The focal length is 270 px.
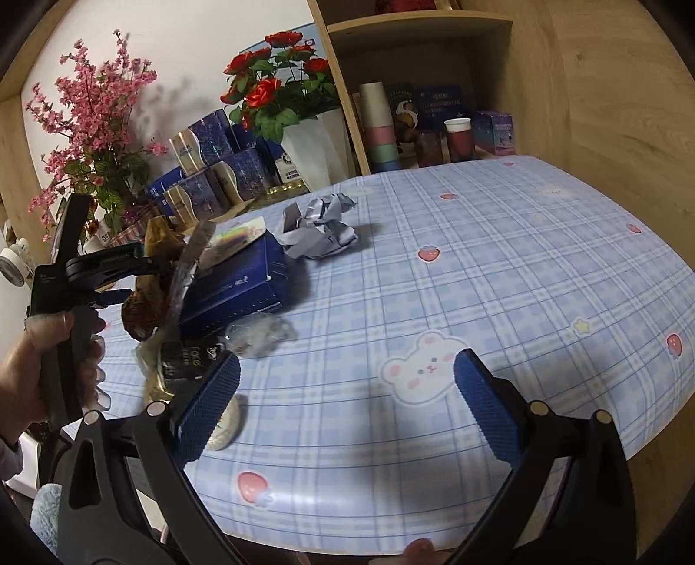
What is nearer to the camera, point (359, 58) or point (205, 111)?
point (359, 58)

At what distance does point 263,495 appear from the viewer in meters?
0.13

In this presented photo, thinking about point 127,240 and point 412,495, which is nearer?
point 412,495

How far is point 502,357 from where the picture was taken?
0.16 metres

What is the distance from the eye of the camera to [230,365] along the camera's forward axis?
96 mm

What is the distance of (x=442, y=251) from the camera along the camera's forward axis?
0.28 meters

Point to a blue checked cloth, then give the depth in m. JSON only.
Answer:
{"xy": [500, 270], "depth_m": 0.232}

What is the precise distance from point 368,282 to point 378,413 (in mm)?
140

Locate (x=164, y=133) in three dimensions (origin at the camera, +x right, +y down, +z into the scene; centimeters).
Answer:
(-75.4, -59.6, 78.7)

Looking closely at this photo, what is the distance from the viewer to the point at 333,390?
7.24 inches

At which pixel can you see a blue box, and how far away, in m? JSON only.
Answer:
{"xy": [235, 283], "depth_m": 0.258}

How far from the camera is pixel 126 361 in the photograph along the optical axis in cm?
27.2

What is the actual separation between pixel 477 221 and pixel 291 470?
330 mm

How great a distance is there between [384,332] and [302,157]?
477 millimetres

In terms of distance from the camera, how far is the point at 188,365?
0.20 m

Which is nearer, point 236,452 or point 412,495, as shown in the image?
point 412,495

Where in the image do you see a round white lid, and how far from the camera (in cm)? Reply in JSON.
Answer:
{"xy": [224, 428], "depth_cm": 16.3}

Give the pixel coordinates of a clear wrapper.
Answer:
(256, 335)

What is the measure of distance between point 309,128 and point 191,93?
670 mm

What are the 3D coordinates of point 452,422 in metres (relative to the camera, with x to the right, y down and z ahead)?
(0.065, 0.090, 0.140)

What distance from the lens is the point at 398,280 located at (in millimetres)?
262

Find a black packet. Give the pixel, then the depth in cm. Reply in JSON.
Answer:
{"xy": [187, 361], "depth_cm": 20.5}
